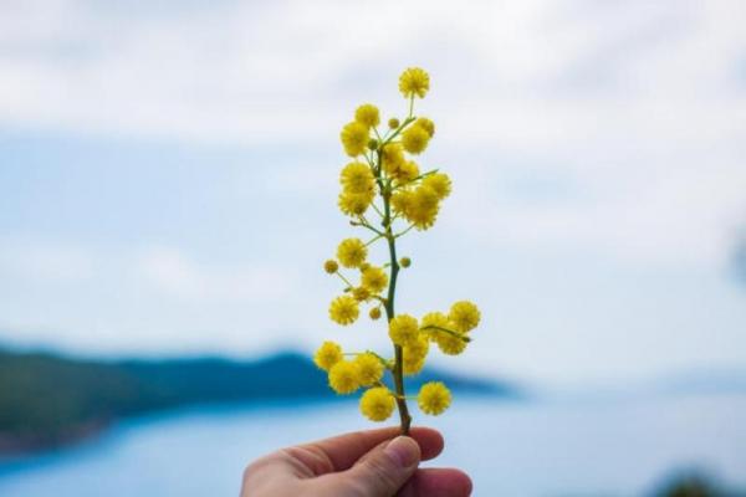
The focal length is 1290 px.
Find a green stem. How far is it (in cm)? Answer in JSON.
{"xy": [391, 305], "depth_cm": 54.5}
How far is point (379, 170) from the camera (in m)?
0.543
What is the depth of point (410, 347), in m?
0.544
